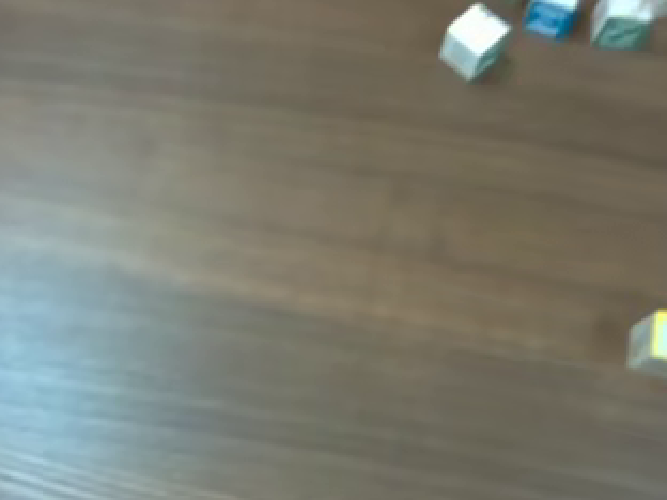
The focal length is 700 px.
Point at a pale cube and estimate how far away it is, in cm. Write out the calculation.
Pixel: (475, 35)
Endpoints: (454, 21), (494, 61)
Size in the image = sqrt((494 - 454)**2 + (61 - 21)**2) = 57 px
Physical size ~ 3.8 cm
Distance from the camera = focal length * physical size / size in the image = 700 * 3.8 / 57 = 46.7 cm
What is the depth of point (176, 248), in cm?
44.6
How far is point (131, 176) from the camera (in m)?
0.46
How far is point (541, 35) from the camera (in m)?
0.51
